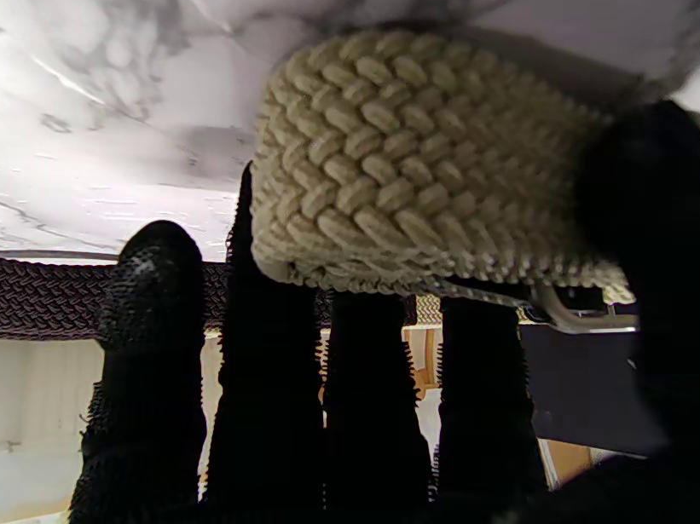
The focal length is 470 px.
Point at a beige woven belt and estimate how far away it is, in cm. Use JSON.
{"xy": [419, 147], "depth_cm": 6.6}
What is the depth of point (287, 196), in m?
0.071
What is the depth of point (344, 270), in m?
0.077
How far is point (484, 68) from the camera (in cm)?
6.9
